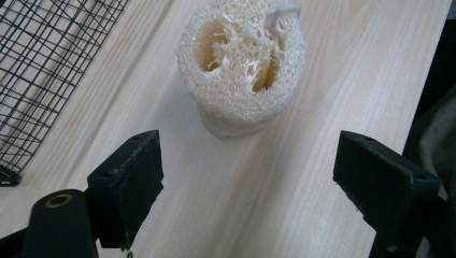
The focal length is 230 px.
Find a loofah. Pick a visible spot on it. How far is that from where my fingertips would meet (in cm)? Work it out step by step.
Where the fingertips would meet: pixel (248, 144), depth: about 11.4 cm
Loofah: pixel (242, 61), depth: about 10.7 cm
Ahead = object depth - fingertip depth = 10.7 - 11.4 = -0.7 cm
Right of the fingertips: about -0.3 cm
Down from the fingertips: about -3.8 cm
Straight-line distance = sqrt(ahead^2 + right^2 + down^2) = sqrt((-0.7)^2 + (-0.3)^2 + (-3.8)^2) = 3.9 cm
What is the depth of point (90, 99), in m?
0.192
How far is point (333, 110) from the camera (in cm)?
17.7
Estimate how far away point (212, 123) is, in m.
0.166
